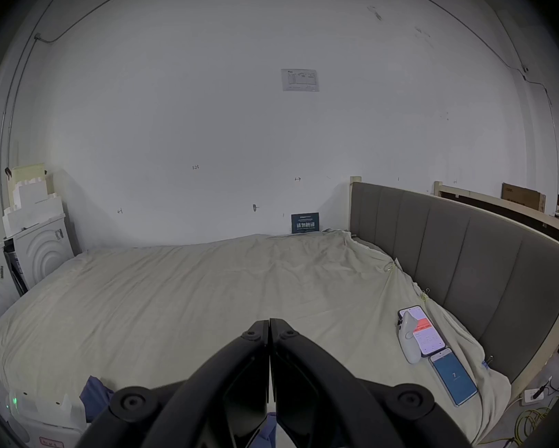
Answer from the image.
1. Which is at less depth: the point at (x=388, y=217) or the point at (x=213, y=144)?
point at (x=388, y=217)
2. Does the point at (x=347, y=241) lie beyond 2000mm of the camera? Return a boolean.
false
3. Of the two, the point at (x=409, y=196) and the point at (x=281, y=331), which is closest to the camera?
point at (x=281, y=331)
